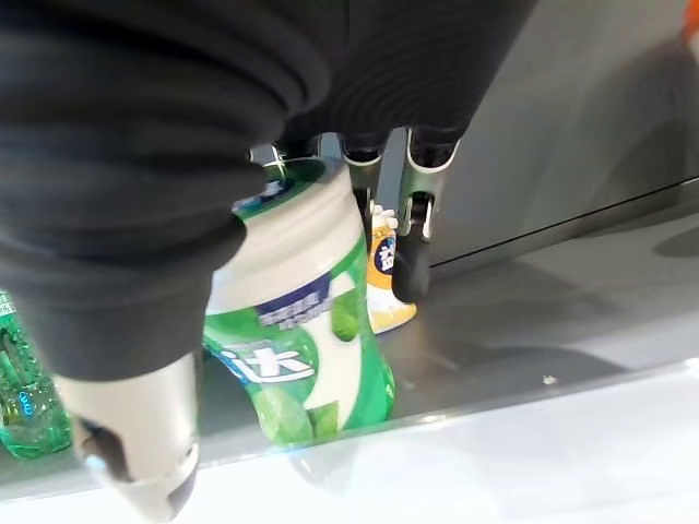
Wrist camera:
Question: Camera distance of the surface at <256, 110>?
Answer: 5.8 cm

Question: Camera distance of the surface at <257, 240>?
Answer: 9.0 cm

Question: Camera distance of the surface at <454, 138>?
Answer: 10.1 cm

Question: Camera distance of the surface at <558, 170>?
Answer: 36.2 cm

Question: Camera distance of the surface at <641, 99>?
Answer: 33.3 cm

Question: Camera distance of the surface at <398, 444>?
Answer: 11.9 cm

